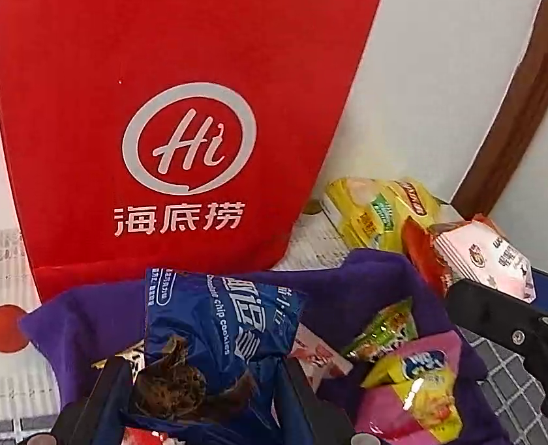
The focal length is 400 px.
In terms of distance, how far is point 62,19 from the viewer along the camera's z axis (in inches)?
6.12

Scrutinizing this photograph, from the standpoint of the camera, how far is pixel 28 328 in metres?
0.239

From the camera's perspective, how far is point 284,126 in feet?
0.866

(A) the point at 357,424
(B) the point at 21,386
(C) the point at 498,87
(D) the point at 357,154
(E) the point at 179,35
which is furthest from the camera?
(C) the point at 498,87

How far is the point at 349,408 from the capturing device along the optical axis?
0.290 metres

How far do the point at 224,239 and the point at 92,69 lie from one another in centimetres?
17.3

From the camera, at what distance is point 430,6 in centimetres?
40.0

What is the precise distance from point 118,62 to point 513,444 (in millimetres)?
456

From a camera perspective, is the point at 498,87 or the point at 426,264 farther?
the point at 498,87

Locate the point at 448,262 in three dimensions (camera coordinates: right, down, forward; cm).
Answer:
(7.2, 1.4, 15.3)

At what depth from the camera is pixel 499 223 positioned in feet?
2.211

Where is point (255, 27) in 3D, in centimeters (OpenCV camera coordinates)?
(-0.6, -10.9, 20.5)

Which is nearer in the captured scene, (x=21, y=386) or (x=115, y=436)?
(x=115, y=436)

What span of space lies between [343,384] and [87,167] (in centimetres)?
24.9

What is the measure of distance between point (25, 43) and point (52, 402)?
235mm

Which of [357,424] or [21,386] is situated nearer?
[21,386]

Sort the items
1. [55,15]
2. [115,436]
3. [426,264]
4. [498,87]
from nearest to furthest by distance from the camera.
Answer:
[115,436] < [55,15] < [426,264] < [498,87]

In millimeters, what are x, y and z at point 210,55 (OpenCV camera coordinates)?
(-32, -92, 205)

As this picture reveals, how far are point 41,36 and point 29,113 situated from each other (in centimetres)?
4.5

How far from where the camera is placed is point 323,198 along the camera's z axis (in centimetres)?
50.1

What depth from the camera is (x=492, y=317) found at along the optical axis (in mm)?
133

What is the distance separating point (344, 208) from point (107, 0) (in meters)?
0.349

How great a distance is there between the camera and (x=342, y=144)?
48.8 centimetres
